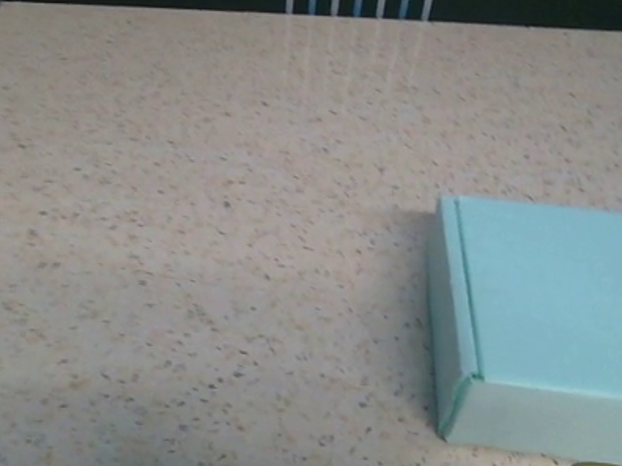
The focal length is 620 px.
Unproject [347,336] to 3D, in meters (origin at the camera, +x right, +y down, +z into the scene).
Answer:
(0.016, 0.046, 0.276)

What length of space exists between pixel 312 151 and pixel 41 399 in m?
0.213

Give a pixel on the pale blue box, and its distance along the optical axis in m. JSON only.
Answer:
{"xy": [600, 339], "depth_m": 0.232}

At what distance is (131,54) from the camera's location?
1.486 ft

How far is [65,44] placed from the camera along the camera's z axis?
45.7 centimetres

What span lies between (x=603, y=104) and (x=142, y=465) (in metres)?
0.382

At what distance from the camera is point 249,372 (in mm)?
257

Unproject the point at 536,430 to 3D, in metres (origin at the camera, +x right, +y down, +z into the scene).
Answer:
(0.082, 0.073, 0.229)

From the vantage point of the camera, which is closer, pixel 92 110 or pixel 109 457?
pixel 109 457

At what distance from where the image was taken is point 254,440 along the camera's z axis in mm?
234

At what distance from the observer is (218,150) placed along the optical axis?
371mm

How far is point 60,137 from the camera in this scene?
37.1 centimetres

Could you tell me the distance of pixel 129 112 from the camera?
1.295 ft

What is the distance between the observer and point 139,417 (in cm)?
23.6

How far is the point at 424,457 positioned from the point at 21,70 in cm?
37.5

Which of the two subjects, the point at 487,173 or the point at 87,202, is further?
the point at 487,173

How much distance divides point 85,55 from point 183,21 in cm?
9.0

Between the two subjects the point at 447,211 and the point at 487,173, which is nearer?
the point at 447,211
